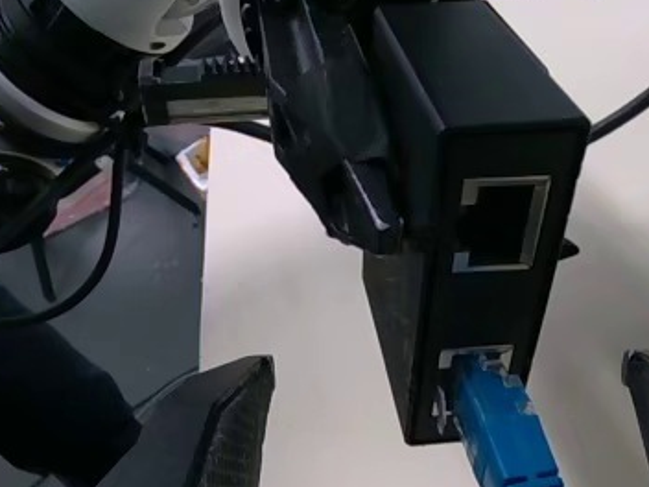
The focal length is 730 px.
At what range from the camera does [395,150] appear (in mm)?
113

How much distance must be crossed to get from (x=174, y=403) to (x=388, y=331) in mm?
60

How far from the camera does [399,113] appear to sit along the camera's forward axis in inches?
4.36

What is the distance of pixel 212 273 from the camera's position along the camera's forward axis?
0.40 meters

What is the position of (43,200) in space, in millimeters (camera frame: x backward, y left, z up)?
(-283, 105, 16)

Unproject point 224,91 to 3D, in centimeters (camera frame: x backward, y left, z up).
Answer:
(-16.4, 2.2, 3.3)

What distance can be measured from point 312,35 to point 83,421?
0.87m

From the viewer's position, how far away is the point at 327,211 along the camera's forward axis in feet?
0.41

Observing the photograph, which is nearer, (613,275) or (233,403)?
(233,403)

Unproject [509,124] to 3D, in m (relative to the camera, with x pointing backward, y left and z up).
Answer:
(-0.095, -0.024, 0.015)

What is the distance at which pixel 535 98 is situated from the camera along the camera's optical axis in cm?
9.9

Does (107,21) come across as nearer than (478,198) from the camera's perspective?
No

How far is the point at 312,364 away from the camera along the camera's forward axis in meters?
0.30

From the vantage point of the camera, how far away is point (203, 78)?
164 millimetres

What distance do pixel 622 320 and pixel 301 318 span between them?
0.14 meters

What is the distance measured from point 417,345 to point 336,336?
0.19 metres

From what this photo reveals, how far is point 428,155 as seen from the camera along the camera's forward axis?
99 mm

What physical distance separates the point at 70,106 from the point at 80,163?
1.04 inches

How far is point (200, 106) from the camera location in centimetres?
16.6
